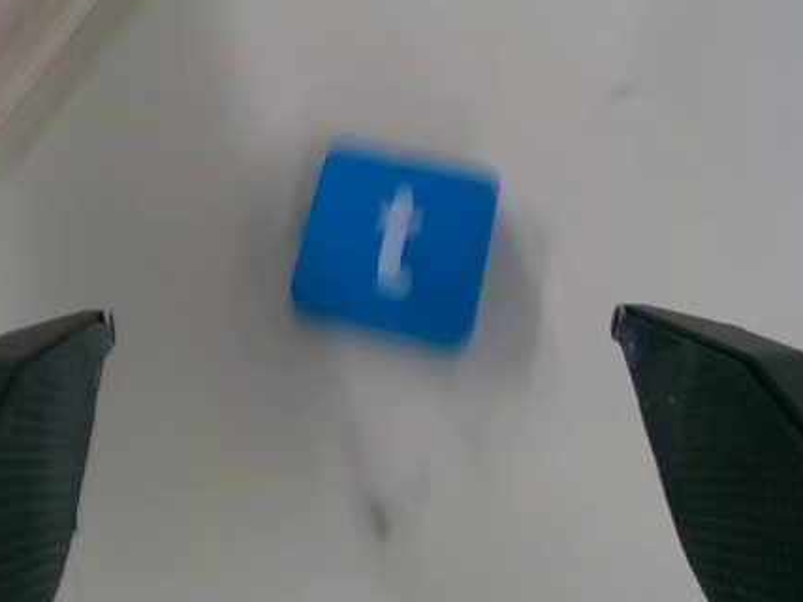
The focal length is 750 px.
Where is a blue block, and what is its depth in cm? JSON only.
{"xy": [397, 237], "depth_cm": 13.8}
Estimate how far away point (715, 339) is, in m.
0.082
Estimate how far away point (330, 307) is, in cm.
13.7
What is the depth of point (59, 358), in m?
0.086
